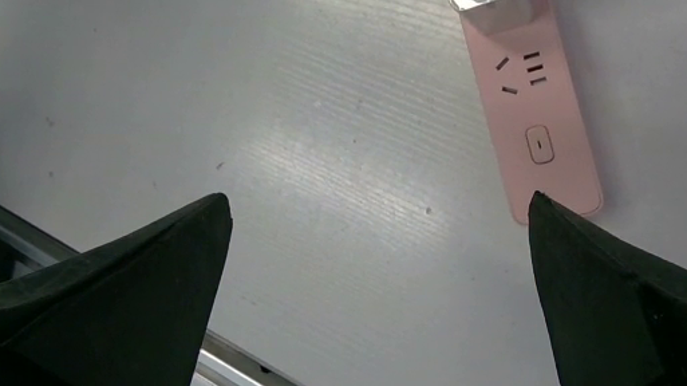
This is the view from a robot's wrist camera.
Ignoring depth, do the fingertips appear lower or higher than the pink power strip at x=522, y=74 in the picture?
Lower.
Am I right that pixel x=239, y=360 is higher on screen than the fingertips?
No.
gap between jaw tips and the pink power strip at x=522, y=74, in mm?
136 mm.
